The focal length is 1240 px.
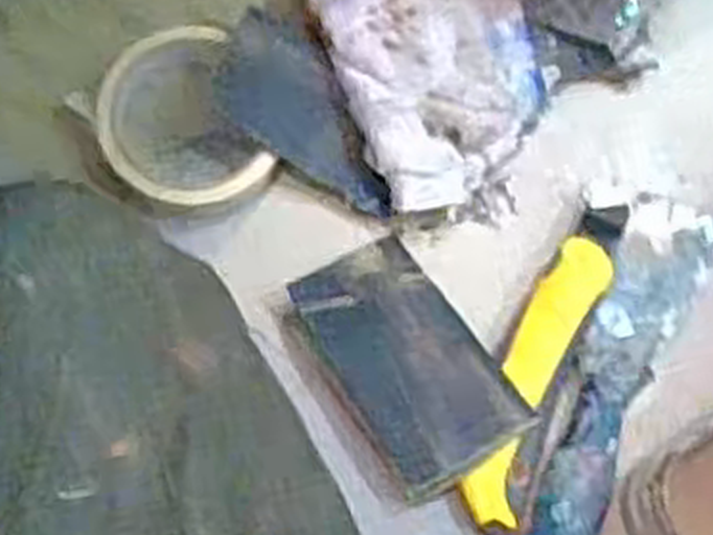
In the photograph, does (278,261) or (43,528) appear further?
(278,261)

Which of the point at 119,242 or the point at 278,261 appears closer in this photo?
the point at 119,242

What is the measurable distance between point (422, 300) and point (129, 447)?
20.1 centimetres

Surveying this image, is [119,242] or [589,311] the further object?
[589,311]

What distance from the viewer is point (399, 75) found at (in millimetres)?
619

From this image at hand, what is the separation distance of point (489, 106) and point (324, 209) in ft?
0.325

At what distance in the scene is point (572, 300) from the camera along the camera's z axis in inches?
24.39

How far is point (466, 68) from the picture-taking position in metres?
0.635

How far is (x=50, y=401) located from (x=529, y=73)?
32.1 centimetres

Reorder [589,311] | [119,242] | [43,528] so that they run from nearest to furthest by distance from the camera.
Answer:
[43,528]
[119,242]
[589,311]

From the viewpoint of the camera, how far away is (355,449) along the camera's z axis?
0.606m

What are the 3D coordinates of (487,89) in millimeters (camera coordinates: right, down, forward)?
(66, -91, 639)

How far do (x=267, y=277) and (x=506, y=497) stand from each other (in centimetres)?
15.8

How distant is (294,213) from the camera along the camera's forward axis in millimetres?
641

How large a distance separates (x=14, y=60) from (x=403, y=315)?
0.860 feet

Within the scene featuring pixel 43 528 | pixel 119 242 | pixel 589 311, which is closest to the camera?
pixel 43 528

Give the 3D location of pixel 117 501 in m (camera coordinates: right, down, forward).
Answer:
(-0.087, 0.085, 0.447)

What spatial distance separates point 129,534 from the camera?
0.443m

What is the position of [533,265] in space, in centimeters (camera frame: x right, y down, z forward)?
(8.8, -0.1, 62.5)

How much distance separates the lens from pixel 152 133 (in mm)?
636

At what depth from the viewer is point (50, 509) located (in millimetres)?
449

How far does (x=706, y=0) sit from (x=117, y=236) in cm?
35.7

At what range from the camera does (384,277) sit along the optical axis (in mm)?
617
